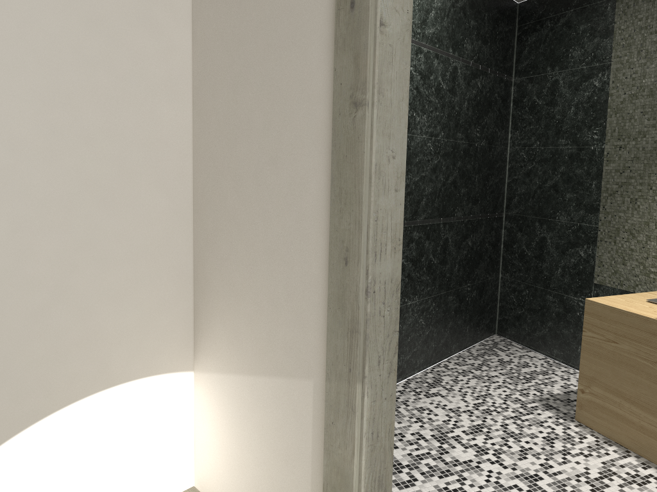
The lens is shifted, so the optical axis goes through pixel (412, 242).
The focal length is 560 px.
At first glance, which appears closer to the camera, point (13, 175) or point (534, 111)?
point (13, 175)

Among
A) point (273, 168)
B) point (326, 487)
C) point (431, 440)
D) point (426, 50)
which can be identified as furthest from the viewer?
point (426, 50)

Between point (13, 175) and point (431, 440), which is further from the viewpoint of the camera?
point (431, 440)

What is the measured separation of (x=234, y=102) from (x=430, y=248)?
82.1 inches

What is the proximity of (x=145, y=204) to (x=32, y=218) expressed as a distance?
39cm

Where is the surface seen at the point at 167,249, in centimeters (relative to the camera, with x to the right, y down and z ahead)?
(-97, 3, 221)

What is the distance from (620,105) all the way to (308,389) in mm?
2925

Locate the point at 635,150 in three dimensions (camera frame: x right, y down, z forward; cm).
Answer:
(144, -59, 363)

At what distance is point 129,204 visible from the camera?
2.07 m

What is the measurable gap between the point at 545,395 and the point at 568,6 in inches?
110

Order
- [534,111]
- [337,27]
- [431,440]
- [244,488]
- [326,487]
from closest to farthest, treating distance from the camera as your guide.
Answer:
1. [337,27]
2. [326,487]
3. [244,488]
4. [431,440]
5. [534,111]

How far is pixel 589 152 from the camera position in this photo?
3.97 metres

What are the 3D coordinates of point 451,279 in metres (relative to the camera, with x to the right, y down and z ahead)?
(0.29, 0.28, 4.16)

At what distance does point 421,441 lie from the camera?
2935mm

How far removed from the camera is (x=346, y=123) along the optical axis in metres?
1.57

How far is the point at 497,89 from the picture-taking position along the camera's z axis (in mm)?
4449

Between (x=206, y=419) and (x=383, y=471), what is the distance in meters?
0.98

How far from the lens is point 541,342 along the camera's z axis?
4448 millimetres

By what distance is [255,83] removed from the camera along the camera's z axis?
190 centimetres

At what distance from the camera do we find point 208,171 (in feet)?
7.14

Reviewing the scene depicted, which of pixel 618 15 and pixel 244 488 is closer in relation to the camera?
pixel 244 488

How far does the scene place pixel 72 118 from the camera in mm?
1872

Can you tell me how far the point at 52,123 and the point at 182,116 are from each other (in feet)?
1.57
